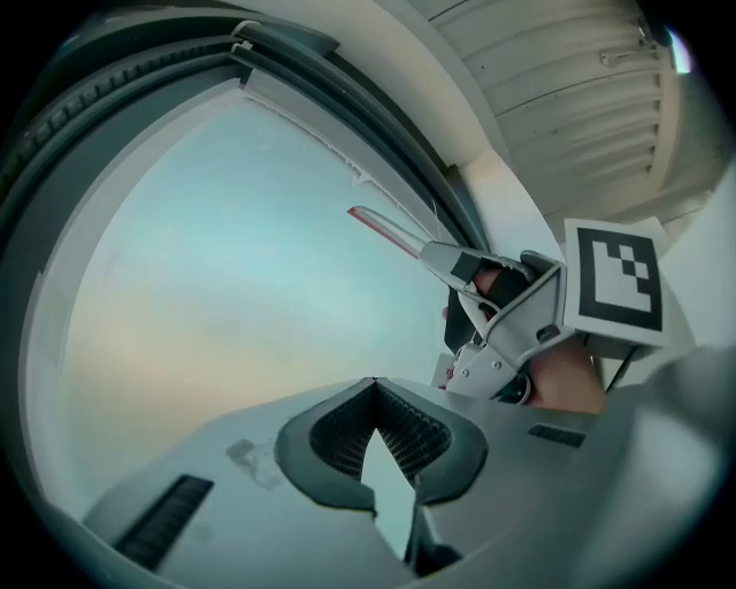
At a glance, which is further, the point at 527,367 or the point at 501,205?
the point at 501,205

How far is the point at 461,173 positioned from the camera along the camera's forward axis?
83.7cm

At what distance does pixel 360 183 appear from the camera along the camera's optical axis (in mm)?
295

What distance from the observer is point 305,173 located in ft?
0.695

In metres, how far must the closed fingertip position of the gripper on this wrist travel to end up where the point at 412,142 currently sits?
0.352

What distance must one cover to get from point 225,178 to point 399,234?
215 mm

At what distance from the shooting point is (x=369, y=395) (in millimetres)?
96

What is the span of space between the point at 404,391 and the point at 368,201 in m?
0.307

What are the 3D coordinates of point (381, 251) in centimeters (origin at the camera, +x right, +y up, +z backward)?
(1.8, 7.4, -30.0)

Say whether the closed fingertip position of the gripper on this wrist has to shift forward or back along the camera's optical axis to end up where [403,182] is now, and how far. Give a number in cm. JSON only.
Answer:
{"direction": "forward", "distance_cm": 20.4}

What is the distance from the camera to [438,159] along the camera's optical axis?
0.822 m

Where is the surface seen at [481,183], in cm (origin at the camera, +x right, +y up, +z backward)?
(56.7, 56.8, -72.0)

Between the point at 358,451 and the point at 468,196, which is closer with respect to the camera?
the point at 358,451

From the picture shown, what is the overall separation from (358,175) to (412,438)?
37.7cm

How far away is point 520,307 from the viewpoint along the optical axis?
0.071 meters

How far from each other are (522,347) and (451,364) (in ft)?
0.220

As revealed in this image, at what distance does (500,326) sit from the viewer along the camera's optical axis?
0.251 feet

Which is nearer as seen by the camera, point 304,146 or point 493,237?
point 304,146

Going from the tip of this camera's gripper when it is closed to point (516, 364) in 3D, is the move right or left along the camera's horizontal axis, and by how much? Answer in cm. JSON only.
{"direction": "right", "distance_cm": 6.6}

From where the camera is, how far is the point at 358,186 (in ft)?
0.938

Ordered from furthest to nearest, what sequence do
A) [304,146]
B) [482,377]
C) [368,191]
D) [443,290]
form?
1. [443,290]
2. [368,191]
3. [304,146]
4. [482,377]

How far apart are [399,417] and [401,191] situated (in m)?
0.387

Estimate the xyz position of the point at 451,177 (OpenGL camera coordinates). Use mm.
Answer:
(454, 657, -828)

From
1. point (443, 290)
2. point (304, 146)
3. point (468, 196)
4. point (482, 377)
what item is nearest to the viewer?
point (482, 377)

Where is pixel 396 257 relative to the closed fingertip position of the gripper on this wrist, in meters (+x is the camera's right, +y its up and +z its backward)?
(0.040, 0.123, -0.213)

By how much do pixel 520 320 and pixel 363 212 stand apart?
0.177 metres

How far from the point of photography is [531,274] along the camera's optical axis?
0.082 m
